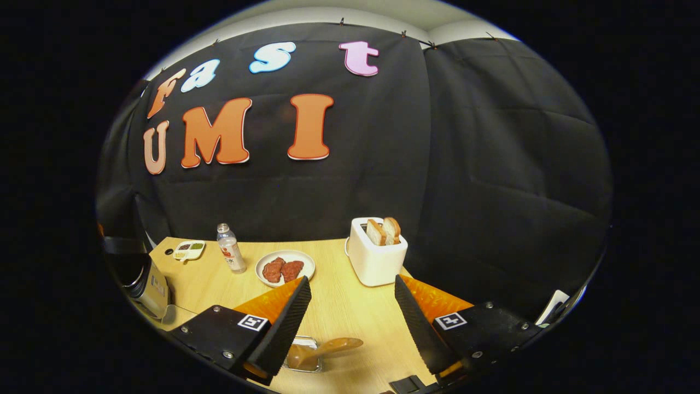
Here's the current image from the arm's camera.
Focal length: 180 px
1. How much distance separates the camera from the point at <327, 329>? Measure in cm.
29.6cm.
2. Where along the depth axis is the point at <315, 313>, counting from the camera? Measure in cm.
34.4cm.
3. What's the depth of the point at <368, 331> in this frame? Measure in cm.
29.0cm.
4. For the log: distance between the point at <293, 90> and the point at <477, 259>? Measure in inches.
41.0in.
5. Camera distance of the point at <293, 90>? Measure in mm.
537mm.
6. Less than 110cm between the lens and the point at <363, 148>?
Yep.
